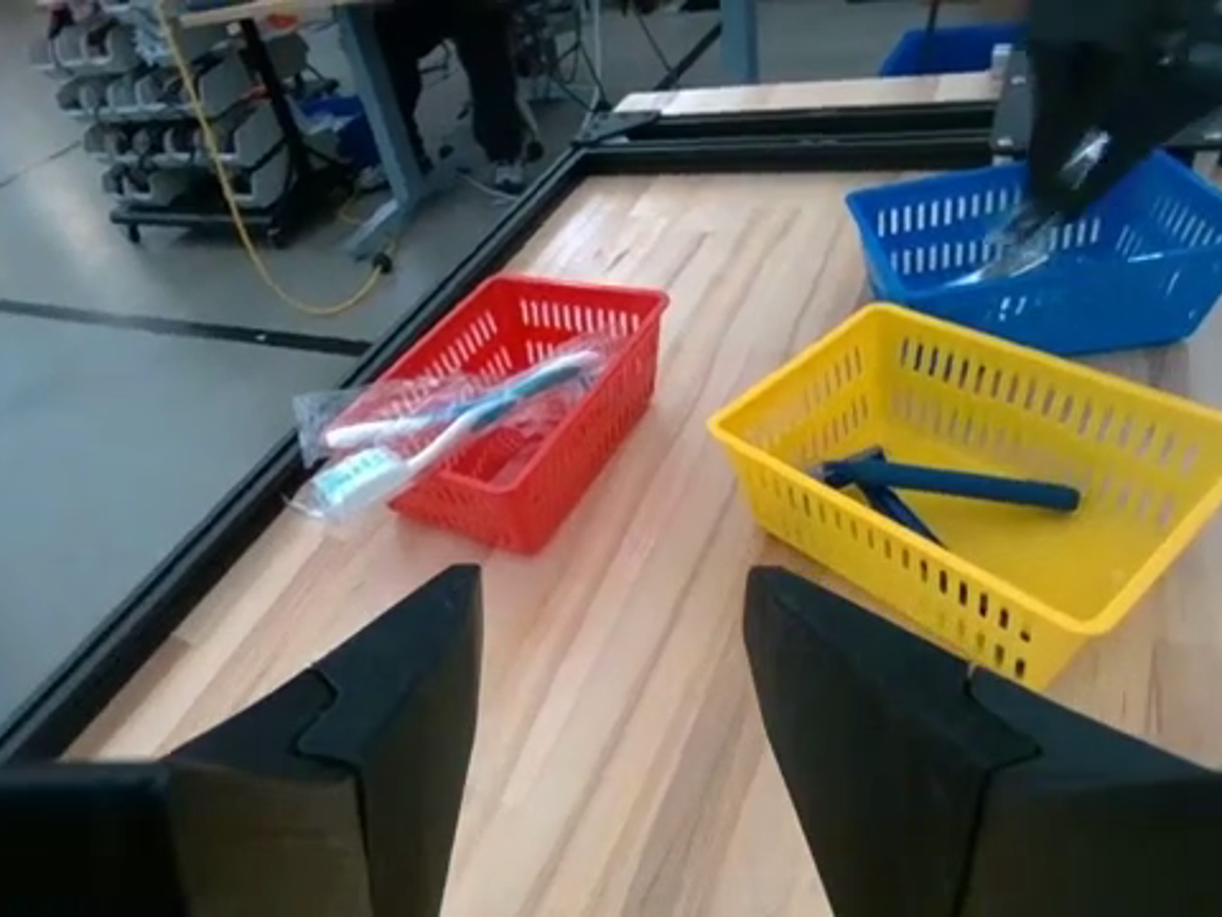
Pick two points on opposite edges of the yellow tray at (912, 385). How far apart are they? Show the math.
Real span: about 15.4 cm
Edges: (809, 346), (1160, 573)
Span in pixels = sqrt((1160 - 809)^2 + (573 - 346)^2) = 418 px
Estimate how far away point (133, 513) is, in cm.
192.2
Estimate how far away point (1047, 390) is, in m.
0.317
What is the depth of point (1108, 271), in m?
0.355
